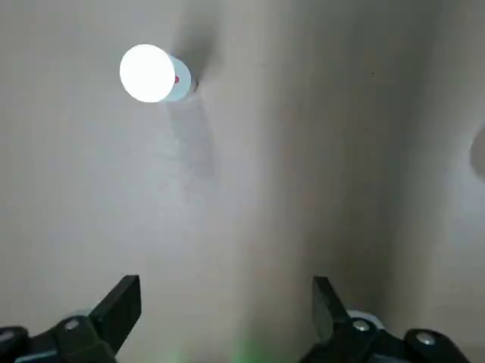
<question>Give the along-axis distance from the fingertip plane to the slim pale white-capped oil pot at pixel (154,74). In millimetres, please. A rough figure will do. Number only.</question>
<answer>176</answer>
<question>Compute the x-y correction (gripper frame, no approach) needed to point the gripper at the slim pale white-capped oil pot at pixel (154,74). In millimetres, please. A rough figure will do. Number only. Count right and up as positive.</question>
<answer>(-91, 149)</answer>
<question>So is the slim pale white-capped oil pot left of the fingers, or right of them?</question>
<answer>left</answer>
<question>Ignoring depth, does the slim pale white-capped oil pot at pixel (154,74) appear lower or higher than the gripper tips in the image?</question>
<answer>higher</answer>
